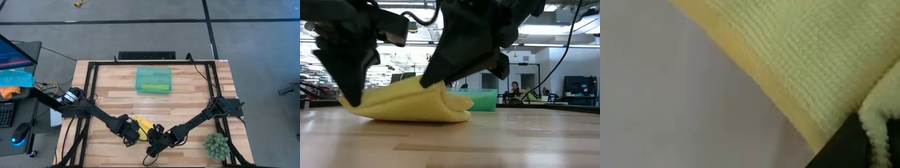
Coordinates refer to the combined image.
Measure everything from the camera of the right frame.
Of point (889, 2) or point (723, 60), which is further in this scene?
point (723, 60)

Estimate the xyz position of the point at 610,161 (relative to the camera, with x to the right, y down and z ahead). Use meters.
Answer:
(-0.051, 0.029, 0.156)

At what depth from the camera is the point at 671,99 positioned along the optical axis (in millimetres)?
144

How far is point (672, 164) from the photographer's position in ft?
0.490

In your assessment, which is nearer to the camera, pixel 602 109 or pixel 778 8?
pixel 778 8

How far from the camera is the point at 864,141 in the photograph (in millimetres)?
83

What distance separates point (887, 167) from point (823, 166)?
2.3 cm

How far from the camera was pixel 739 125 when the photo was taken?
0.139 metres

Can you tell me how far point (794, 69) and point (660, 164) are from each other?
6.7cm

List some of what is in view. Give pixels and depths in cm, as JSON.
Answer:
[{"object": "yellow towel", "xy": [875, 130], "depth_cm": 9.2}]

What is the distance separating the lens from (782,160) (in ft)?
0.452

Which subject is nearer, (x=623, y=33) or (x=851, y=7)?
(x=851, y=7)

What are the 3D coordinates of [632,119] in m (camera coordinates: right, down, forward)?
(-0.042, 0.013, 0.149)

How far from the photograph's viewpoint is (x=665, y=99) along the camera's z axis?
0.473 ft

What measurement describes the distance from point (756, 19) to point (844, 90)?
3.7 cm

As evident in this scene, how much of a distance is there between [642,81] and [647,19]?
0.022 m

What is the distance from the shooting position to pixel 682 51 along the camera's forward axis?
0.138 metres

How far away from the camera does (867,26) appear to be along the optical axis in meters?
0.112
